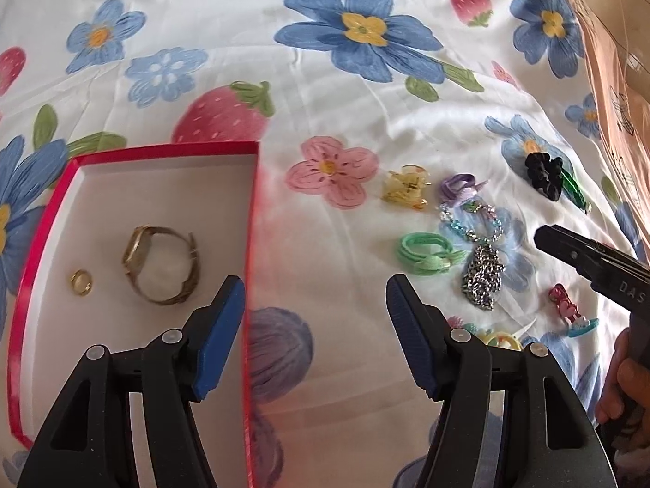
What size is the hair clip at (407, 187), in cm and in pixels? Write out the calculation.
True size ≈ 3.6 cm
Opposite edges: (402, 205), (414, 165)
Size in the image = √((414 − 402)² + (205 − 165)²) = 42 px
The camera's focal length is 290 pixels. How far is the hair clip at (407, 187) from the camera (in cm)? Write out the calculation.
Distance = focal length × true size / size in the image = 290 × 3.6 / 42 = 24.9 cm
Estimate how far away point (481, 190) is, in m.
0.259
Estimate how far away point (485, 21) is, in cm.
43.8
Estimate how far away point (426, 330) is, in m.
0.077
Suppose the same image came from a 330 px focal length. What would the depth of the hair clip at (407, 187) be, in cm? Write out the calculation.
Distance = focal length × true size / size in the image = 330 × 3.6 / 42 = 28.3 cm
